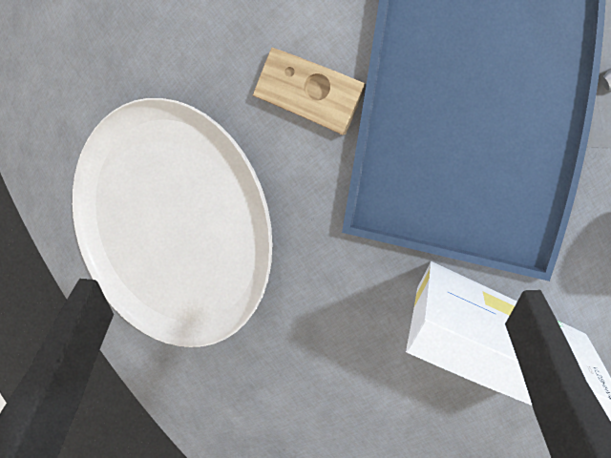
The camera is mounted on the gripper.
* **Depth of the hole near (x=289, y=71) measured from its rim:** 3 mm
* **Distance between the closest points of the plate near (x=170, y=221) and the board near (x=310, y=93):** 34 mm
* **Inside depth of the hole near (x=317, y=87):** 8 mm
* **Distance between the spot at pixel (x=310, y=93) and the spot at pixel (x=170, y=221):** 175 mm
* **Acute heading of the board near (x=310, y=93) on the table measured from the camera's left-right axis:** 23 deg
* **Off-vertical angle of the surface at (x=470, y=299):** 0 deg
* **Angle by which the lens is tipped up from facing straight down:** 24 deg
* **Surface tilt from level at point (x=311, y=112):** 0 deg
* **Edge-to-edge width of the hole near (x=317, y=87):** 20 mm
